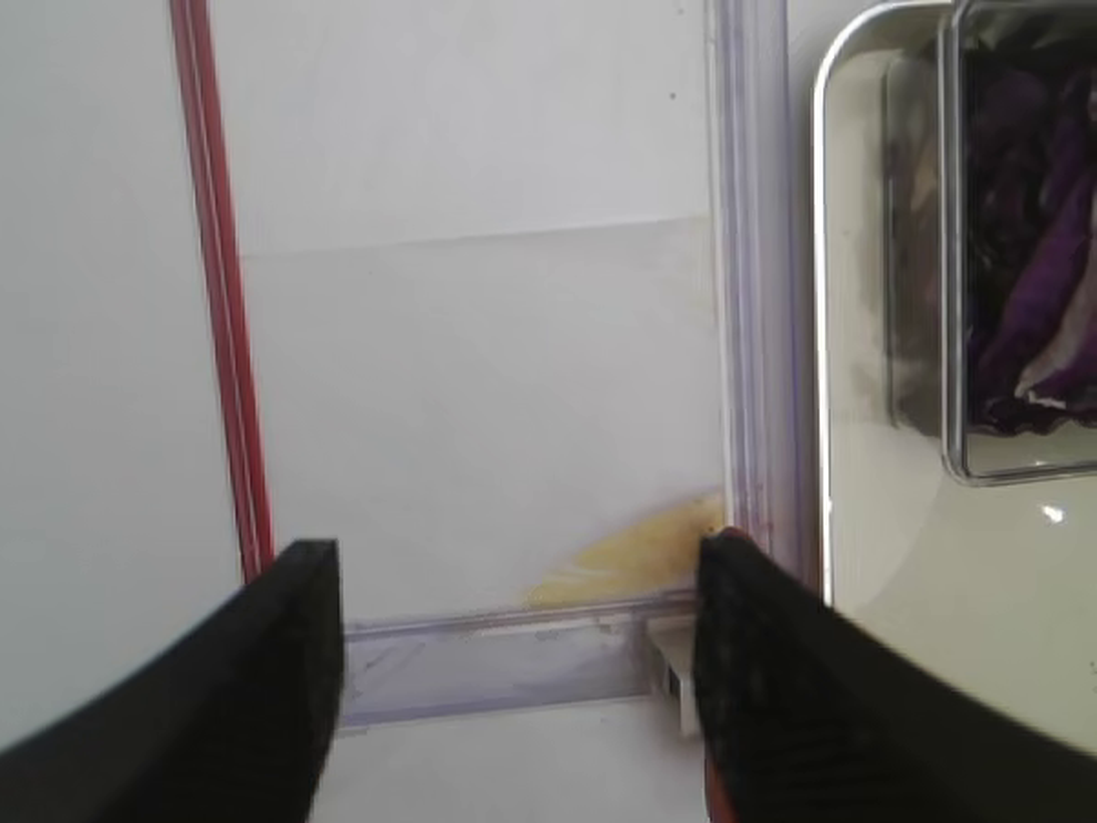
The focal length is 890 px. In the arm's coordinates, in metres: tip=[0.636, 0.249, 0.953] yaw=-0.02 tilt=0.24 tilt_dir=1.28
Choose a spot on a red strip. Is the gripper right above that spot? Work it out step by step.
Red strip: at (223, 327)
Spot straight below the gripper: (478, 403)
Offset right in the picture ≈ -0.081 m
Offset up in the picture ≈ 0.026 m
Picture right, in the arm's axes = (cos(yaw), sin(yaw)) = (cos(-0.02), sin(-0.02)) = (1.000, -0.020)
Picture up, in the arm's axes = (-sin(yaw), cos(yaw)) = (0.020, 1.000)
Move = offset right * picture right + offset up * picture up = -0.081 * (1.000, -0.020) + 0.026 * (0.020, 1.000) = (-0.080, 0.028) m
Goal = tip + move = (0.636, 0.249) + (-0.080, 0.028) = (0.556, 0.277) m
Distance to move = sqrt((-0.080)^2 + 0.028^2) = 0.085 m
Lined up (within 0.02 m)? 0.085 >= 0.02, so no
